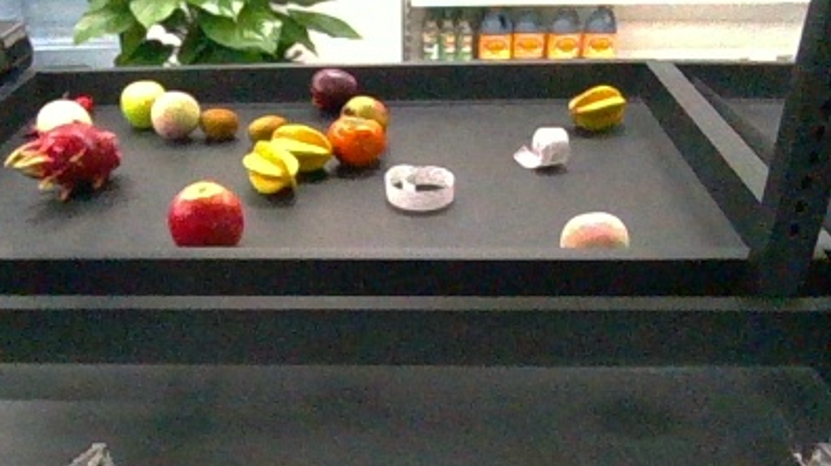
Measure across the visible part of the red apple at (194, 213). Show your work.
Physical size ≈ 9.0 cm
Endpoints: (168, 213), (242, 213)
Size in the image = 242 - 168 = 74 px
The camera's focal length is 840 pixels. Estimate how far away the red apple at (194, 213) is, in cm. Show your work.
Distance from the camera = focal length · physical size / size in the image = 840 · 9.0 / 74 = 102.2 cm
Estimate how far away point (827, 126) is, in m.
0.74
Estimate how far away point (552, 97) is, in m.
1.50
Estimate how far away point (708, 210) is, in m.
1.11
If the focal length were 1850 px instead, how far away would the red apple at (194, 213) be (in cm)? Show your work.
Distance from the camera = focal length · physical size / size in the image = 1850 · 9.0 / 74 = 225.0 cm
